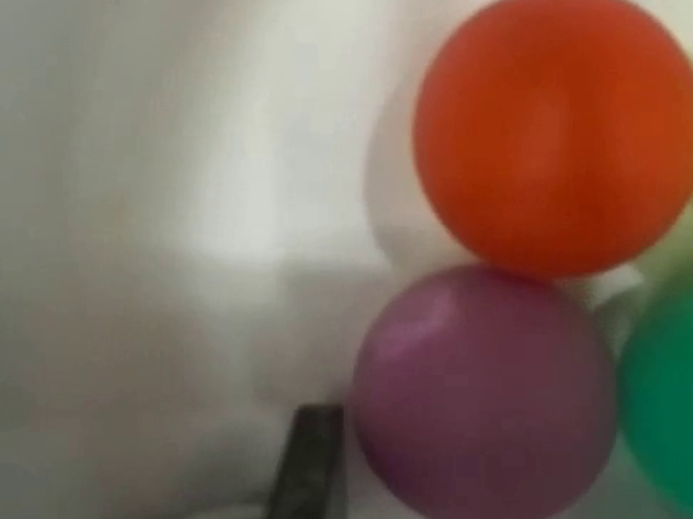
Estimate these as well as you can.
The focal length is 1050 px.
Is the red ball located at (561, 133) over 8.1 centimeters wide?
nope

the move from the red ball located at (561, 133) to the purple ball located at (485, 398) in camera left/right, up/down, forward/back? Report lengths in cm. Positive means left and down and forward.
[0.8, 3.5, 1.7]

